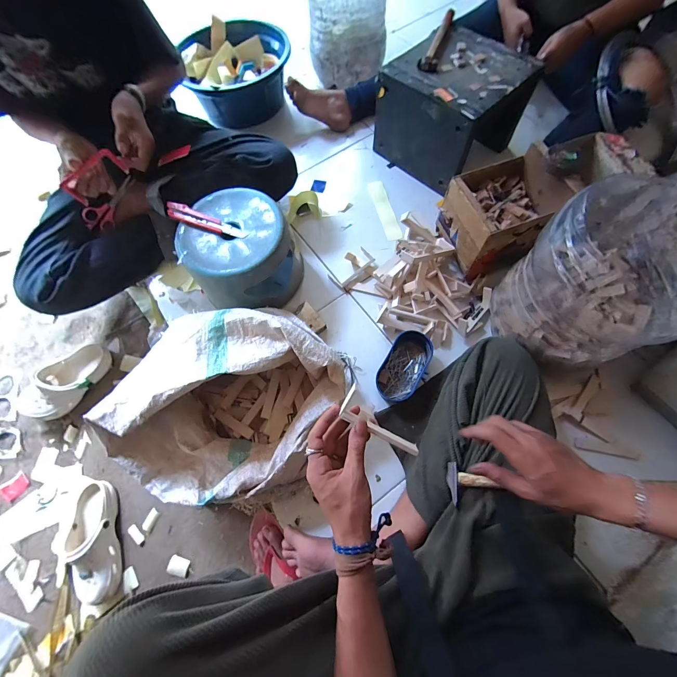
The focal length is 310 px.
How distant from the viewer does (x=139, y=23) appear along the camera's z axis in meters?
0.636

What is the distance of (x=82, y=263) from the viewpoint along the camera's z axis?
2.317 feet

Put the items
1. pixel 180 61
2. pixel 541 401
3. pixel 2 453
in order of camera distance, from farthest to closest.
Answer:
pixel 2 453, pixel 180 61, pixel 541 401

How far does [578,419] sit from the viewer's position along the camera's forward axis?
0.597m

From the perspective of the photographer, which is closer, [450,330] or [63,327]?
[450,330]

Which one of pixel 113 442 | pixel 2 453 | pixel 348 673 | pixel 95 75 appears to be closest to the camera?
pixel 348 673

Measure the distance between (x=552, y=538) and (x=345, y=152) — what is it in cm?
98.3

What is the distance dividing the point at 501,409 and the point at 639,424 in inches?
15.40

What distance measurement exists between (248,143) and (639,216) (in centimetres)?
76.1

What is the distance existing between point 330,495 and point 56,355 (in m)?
0.886

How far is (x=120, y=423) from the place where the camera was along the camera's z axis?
0.506 meters

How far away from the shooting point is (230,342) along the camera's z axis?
52.8cm

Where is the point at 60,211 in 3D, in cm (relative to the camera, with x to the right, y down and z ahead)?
(-65.0, -29.7, 71.4)

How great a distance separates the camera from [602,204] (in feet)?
1.650

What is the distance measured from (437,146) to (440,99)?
9.7 centimetres

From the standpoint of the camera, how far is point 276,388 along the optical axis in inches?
25.43

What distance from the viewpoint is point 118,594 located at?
67.2cm

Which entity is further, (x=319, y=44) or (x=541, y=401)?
(x=319, y=44)

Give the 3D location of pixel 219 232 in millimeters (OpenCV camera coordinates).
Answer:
(-244, -216, 624)

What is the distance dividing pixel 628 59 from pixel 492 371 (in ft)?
2.749

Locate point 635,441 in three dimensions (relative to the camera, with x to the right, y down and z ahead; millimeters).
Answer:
(628, 217, 645)

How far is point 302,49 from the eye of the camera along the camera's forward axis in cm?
107.5

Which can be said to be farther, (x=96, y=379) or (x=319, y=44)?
(x=319, y=44)
